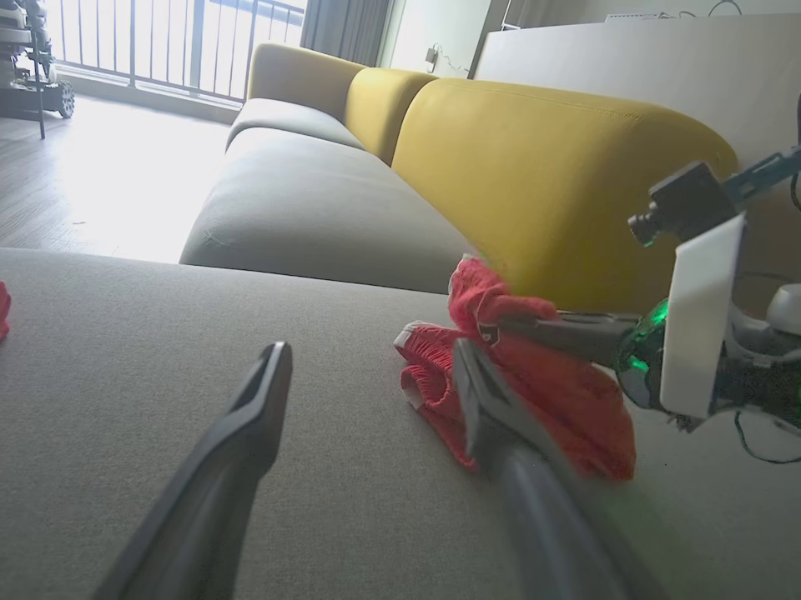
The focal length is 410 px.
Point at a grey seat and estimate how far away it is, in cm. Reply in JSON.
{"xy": [312, 213], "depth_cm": 71.5}
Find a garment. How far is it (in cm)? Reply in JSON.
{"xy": [571, 394], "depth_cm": 27.3}
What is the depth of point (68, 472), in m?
0.209
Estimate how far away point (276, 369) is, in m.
0.092
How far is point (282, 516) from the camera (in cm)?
21.8
